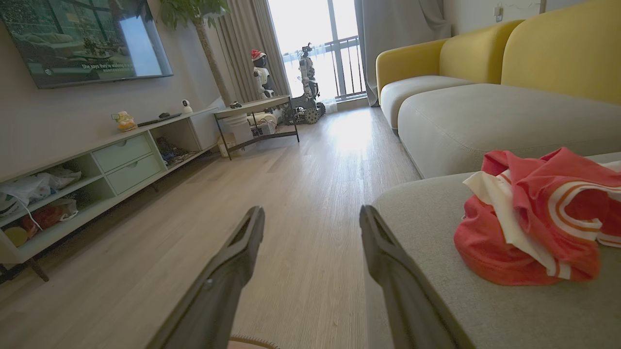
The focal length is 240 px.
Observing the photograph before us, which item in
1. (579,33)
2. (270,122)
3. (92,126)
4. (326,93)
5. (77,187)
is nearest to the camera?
(579,33)

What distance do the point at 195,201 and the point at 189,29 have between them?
2.319 metres

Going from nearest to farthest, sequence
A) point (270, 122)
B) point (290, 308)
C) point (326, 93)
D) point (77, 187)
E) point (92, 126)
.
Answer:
point (290, 308) → point (77, 187) → point (92, 126) → point (270, 122) → point (326, 93)

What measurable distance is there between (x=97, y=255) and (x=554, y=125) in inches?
75.50

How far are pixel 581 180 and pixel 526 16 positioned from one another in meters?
2.002

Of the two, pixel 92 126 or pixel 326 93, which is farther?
pixel 326 93

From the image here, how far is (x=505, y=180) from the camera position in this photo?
0.290m

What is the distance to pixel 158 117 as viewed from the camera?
7.230ft

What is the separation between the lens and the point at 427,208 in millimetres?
412

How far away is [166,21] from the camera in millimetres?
2461

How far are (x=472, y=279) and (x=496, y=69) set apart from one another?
5.516ft

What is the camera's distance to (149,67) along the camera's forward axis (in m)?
2.130

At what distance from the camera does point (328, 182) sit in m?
1.424

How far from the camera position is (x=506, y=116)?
765 mm

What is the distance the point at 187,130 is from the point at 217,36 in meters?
1.783

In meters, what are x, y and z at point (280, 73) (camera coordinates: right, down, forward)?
(-0.431, -1.470, 3.514)

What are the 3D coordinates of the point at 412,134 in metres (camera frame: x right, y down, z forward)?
(0.508, -0.195, 1.193)

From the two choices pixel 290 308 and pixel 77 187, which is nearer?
pixel 290 308

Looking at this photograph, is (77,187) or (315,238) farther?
(77,187)

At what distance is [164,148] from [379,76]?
231.1cm

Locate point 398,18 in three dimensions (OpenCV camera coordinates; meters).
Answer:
(1.103, -1.941, 2.973)

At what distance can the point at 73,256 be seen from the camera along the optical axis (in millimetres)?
1256

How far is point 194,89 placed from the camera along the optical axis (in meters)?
2.691
